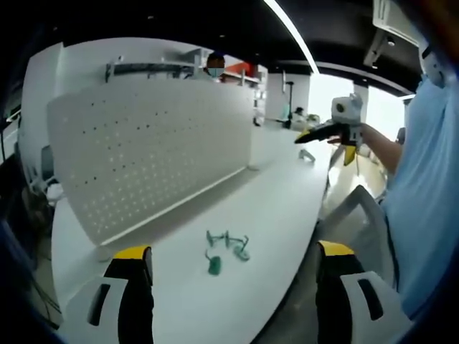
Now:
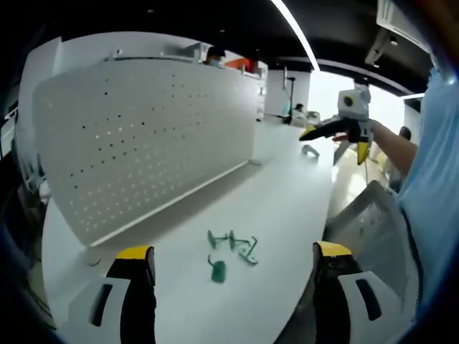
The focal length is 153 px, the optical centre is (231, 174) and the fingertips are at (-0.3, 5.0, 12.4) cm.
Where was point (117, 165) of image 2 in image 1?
[126, 173]
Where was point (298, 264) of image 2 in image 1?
[285, 259]
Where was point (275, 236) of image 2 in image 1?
[267, 236]
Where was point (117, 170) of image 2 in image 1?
[126, 177]
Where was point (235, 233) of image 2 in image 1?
[230, 232]
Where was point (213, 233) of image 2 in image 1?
[211, 232]
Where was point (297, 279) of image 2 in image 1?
[285, 272]
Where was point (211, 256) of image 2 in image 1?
[208, 252]
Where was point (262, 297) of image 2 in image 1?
[253, 289]
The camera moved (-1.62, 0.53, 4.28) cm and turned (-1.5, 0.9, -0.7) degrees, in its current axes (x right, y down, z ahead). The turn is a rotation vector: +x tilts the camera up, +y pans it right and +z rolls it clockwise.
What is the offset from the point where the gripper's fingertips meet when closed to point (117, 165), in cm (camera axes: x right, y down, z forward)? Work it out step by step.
Match in image 1: (126, 173)
Lens distortion: too large to triangulate
Depth by eye ~ 24.7 cm
Right of the camera ~ -23.1 cm
Down from the camera ~ -1.8 cm
From the fingertips = (right, down, depth) - fingertips = (-23.1, -1.8, 24.7) - (-0.3, 5.0, 12.4) = (-22.8, -6.8, 12.3) cm
Between the fingers? no
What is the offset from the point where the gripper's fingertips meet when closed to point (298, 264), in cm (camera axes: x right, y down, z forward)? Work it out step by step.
Match in image 1: (285, 259)
Lens distortion: too large to triangulate
Depth by eye ~ 24.5 cm
Right of the camera ~ 13.4 cm
Down from the camera ~ 17.8 cm
From the fingertips = (right, down, depth) - fingertips = (13.4, 17.8, 24.5) - (-0.3, 5.0, 12.4) = (13.7, 12.8, 12.1) cm
Between the fingers? no
